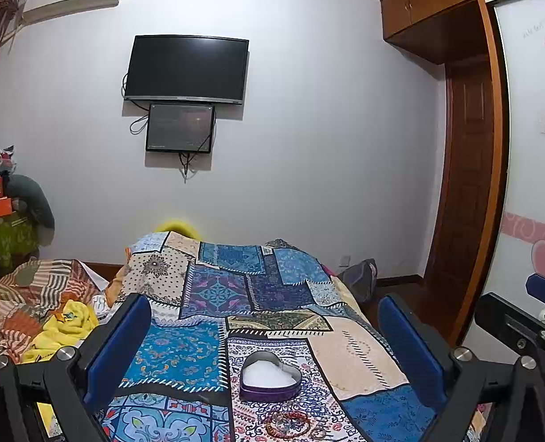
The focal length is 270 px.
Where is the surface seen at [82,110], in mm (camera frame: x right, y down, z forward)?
(-1195, -695, 1309)

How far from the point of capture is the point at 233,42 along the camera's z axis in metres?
1.390

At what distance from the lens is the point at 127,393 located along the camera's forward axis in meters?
0.312

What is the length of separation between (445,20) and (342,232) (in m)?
1.698

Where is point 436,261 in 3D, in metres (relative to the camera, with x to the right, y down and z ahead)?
(1.397, 0.343, 2.011)

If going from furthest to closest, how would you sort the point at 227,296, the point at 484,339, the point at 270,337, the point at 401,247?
the point at 401,247 > the point at 484,339 > the point at 227,296 > the point at 270,337

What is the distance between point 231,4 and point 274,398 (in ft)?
6.616

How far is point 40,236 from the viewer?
1.380m

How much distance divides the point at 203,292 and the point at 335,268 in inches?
54.95

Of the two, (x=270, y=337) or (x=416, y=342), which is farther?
(x=270, y=337)

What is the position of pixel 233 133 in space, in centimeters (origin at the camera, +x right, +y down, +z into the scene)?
(-23.4, -53.4, 159.6)

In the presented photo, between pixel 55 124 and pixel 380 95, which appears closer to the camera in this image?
pixel 55 124

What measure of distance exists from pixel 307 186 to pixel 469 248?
1.328 m

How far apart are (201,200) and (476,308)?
163.4 cm

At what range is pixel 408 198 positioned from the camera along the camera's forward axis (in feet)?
6.645

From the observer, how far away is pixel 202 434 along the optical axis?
27.0cm

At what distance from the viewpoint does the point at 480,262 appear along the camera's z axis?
3.345 ft

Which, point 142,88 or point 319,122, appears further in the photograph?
point 319,122

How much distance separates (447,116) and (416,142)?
0.423 meters

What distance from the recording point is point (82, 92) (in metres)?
1.278

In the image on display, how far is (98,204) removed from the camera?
1469mm

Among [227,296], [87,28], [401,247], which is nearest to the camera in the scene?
[227,296]

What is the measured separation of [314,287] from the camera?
0.904 metres
